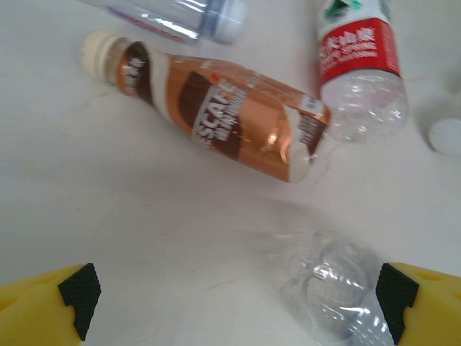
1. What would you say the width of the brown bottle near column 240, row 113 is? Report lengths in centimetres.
Around 4.8 cm, I'd say.
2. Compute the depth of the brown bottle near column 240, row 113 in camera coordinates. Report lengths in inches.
That's 6.5 in.
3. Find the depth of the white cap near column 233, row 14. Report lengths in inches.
The white cap near column 233, row 14 sits about 8.2 in away.
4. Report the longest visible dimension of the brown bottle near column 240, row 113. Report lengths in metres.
It measures roughly 0.159 m.
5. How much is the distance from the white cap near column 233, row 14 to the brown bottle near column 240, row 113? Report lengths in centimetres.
roughly 9.4 cm
